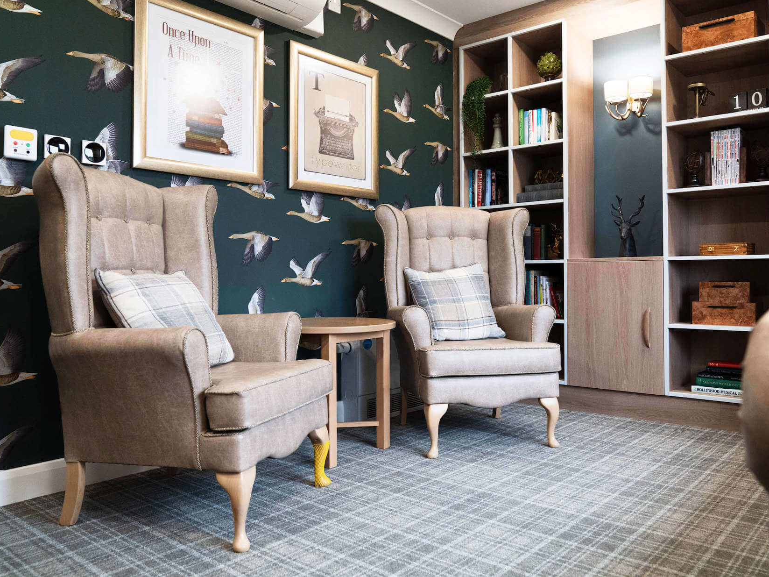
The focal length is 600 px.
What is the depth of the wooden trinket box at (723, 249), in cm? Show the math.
Endpoints: (699, 249), (754, 248)
True size ≈ 29.6 cm
Size in pixels = √((754 − 699)² + (249 − 248)²) = 55 px
Depth = focal length × true size ÷ size in pixels = 600 × 29.6 ÷ 55 = 322.9 cm
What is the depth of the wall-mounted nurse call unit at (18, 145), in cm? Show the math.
Endpoints: (20, 126), (20, 160)
True size ≈ 12.1 cm
Size in pixels = 160 − 126 = 34 px
Depth = focal length × true size ÷ size in pixels = 600 × 12.1 ÷ 34 = 213.5 cm
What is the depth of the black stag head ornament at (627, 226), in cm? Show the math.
Endpoints: (620, 197), (619, 257)
True size ≈ 36.2 cm
Size in pixels = √((620 − 619)² + (257 − 197)²) = 60 px
Depth = focal length × true size ÷ size in pixels = 600 × 36.2 ÷ 60 = 362.0 cm
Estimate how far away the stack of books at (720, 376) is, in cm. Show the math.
Endpoints: (692, 386), (741, 386)
True size ≈ 26.2 cm
Size in pixels = 741 − 692 = 49 px
Depth = focal length × true size ÷ size in pixels = 600 × 26.2 ÷ 49 = 320.8 cm
